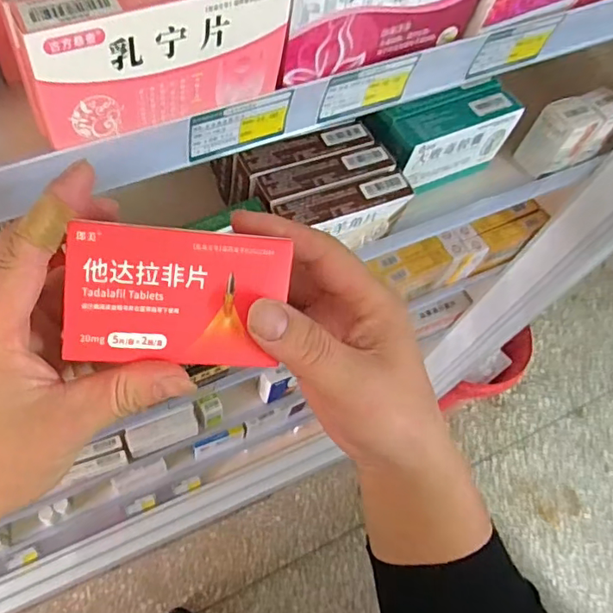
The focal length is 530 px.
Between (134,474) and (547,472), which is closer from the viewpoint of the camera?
(134,474)

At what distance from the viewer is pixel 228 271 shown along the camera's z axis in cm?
23.6

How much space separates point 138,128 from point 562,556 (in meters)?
1.71

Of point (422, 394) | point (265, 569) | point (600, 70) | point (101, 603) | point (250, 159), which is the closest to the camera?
point (422, 394)

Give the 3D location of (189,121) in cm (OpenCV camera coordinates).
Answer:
(-7.2, -11.0, 31.4)

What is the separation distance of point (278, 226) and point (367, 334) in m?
0.07

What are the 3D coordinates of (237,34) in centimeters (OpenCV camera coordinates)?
(-3.8, -14.2, 28.3)

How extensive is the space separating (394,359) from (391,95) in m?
0.22

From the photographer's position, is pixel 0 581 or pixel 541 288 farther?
pixel 0 581

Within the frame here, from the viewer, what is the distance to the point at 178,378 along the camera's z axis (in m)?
0.22

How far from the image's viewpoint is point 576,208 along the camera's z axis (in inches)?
30.93

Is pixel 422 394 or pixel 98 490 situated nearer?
pixel 422 394

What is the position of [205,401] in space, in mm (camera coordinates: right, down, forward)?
(-173, 161, 867)

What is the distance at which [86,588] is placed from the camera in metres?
1.20

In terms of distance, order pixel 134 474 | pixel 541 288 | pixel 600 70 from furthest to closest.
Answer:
pixel 134 474 > pixel 541 288 > pixel 600 70

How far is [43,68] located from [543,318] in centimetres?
193.8

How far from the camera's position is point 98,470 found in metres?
0.79

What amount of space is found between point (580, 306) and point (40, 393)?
2.06 m

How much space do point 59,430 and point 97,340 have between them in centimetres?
4.1

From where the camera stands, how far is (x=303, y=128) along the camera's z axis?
1.229 feet

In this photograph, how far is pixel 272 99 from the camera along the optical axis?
33.8cm

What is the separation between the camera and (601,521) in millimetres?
1674

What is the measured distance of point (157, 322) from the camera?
0.748 ft
